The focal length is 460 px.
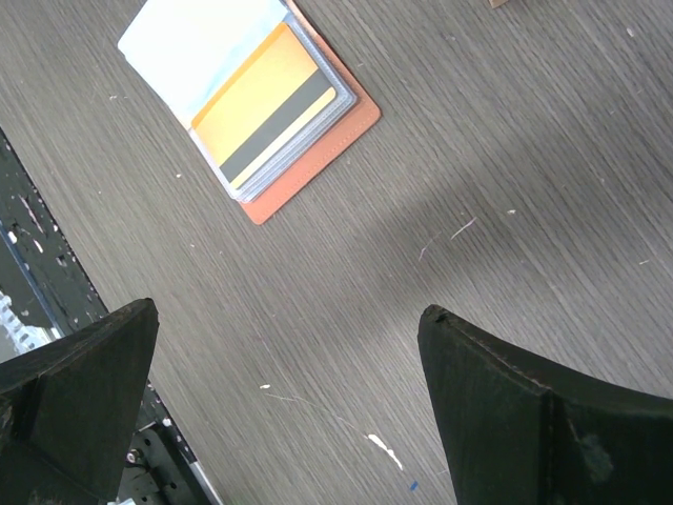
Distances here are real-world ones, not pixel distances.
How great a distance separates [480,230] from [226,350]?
18.8cm

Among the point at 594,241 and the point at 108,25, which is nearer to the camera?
the point at 594,241

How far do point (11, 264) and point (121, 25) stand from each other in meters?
0.234

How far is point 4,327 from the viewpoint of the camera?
399mm

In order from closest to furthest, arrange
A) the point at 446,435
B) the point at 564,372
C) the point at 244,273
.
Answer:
the point at 564,372, the point at 446,435, the point at 244,273

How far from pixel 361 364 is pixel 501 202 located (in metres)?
0.126

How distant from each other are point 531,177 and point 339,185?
0.101 m

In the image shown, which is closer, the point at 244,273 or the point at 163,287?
the point at 244,273

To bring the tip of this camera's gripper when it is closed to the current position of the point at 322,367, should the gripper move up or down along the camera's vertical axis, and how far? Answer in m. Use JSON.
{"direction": "down", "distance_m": 0.055}

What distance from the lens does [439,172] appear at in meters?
0.249

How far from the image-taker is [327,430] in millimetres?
303

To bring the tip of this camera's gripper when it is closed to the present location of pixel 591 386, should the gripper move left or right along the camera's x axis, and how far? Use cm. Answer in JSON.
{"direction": "right", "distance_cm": 6.2}

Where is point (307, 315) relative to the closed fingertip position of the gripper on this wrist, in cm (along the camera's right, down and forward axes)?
(-0.2, 2.0, 14.4)

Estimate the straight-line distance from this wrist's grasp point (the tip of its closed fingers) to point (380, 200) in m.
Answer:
0.132

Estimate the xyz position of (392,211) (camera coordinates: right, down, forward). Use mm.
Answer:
(31, -23, 262)

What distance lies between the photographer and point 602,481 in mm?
66

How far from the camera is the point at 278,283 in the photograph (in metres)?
0.295

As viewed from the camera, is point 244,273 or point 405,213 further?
point 244,273

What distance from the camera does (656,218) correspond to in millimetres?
222

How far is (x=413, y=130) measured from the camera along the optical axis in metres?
0.250

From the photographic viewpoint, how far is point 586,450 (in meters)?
0.069

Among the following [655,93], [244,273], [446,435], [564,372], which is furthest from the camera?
[244,273]

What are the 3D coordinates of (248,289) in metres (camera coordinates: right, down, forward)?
(-0.060, 0.025, 0.304)

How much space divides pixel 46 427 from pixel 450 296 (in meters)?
0.215

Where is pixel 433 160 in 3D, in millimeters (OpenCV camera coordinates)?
(51, -49, 249)

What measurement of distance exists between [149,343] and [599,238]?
210mm

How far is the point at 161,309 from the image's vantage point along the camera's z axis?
1.094 feet
